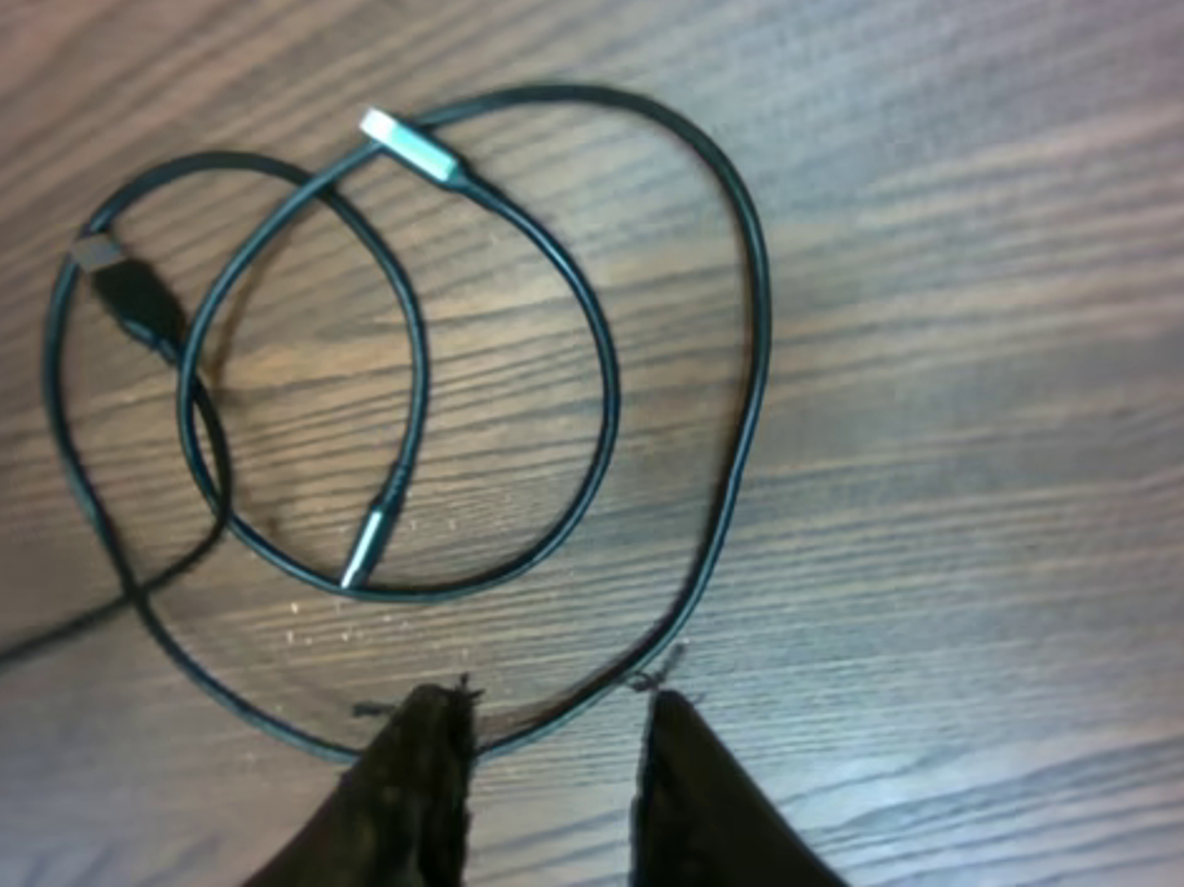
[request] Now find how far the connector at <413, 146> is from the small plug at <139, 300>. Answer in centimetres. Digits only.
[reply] 10.3
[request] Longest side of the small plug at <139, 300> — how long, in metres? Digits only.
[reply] 0.049
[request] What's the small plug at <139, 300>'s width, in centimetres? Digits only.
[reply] 1.9
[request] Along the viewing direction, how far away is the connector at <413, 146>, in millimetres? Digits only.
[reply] 230
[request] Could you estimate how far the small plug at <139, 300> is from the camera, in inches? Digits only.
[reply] 10.1
